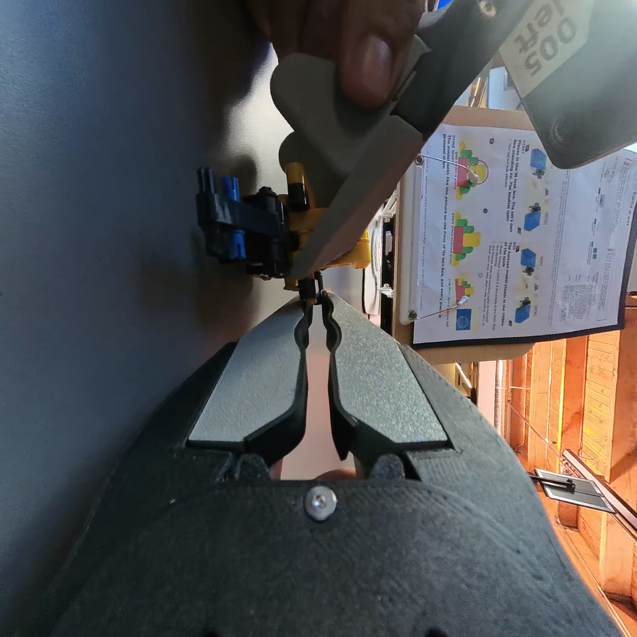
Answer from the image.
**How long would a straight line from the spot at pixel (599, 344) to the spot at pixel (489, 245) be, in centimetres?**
511.8

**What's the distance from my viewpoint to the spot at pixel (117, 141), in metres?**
0.075

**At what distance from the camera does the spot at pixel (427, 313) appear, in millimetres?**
368

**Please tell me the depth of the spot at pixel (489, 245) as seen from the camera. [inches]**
14.7

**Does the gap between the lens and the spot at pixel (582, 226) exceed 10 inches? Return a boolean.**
true

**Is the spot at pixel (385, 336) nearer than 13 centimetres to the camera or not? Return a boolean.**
true

